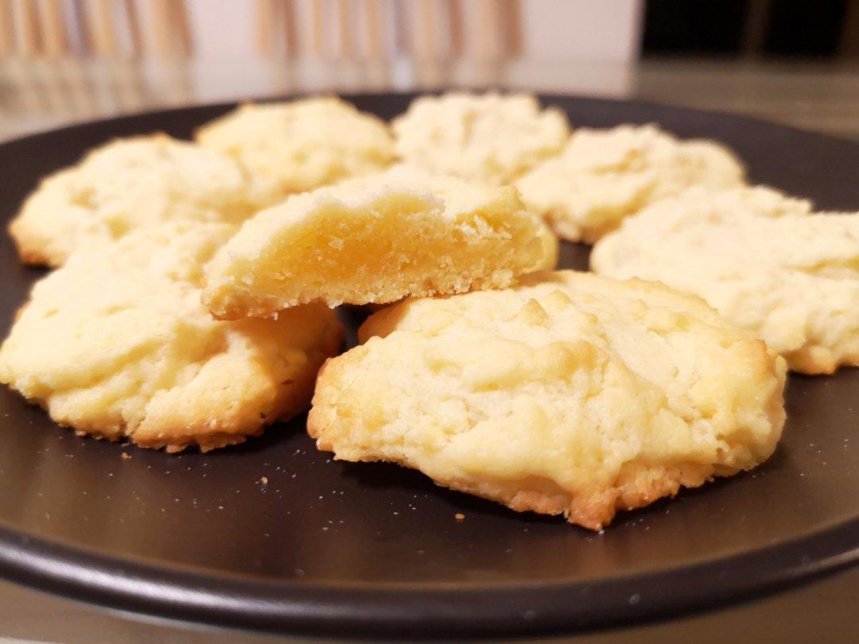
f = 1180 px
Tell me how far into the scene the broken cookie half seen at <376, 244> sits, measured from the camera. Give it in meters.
0.182 m
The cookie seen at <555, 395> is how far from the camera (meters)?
0.168 m
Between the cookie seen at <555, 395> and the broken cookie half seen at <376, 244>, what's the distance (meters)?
0.037 m
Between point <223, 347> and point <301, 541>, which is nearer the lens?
point <301, 541>
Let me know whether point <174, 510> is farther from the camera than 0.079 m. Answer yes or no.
yes
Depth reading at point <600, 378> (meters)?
0.170 m
